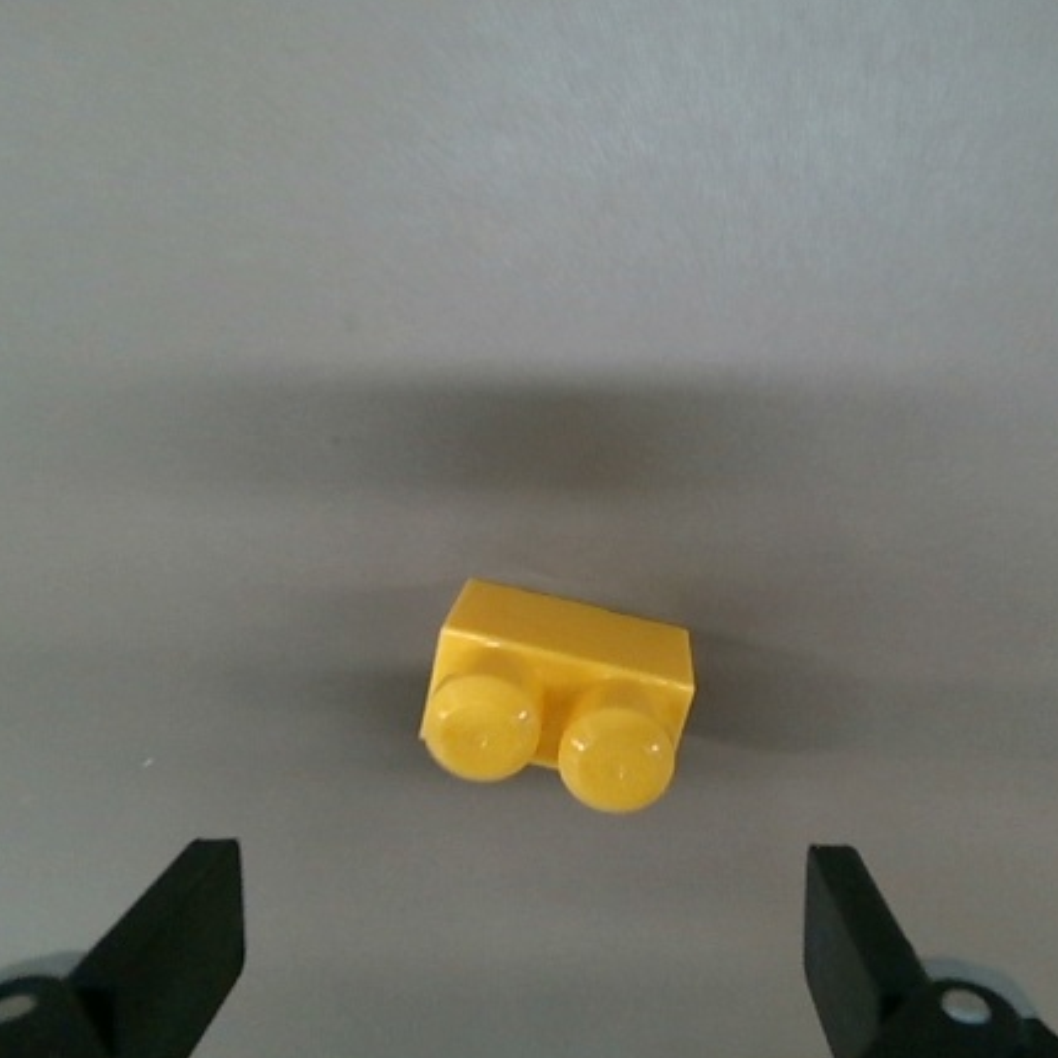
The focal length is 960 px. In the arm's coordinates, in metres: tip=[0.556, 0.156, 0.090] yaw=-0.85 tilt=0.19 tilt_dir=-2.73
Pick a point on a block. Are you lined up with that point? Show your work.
Block: at (544, 680)
Where the gripper would land: (558, 703)
Error right in the image: about -0.004 m
Error up in the image: about 0.003 m
Image right, in the arm's axes = (cos(yaw), sin(yaw)) = (cos(-0.85), sin(-0.85)) = (0.660, -0.751)
Image up, in the arm's axes = (-sin(yaw), cos(yaw)) = (0.751, 0.660)
Move = error right * image right + error up * image up = -0.004 * (0.660, -0.751) + 0.003 * (0.751, 0.660) = (0.000, 0.005) m
Target = tip + move = (0.556, 0.156) + (0.000, 0.005) = (0.556, 0.161) m
Distance to move = sqrt(0.000^2 + 0.005^2) = 0.005 m
Lined up (within 0.02 m)? 0.005 < 0.02, so yes
